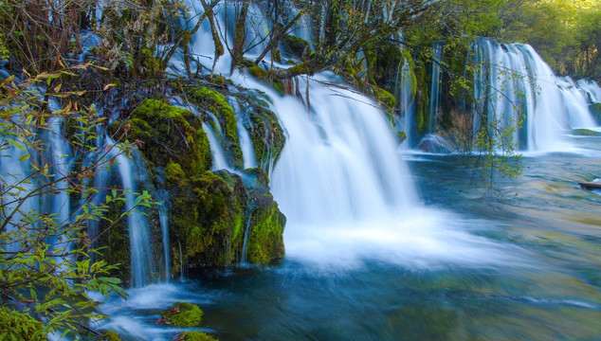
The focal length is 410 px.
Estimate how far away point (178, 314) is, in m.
3.863
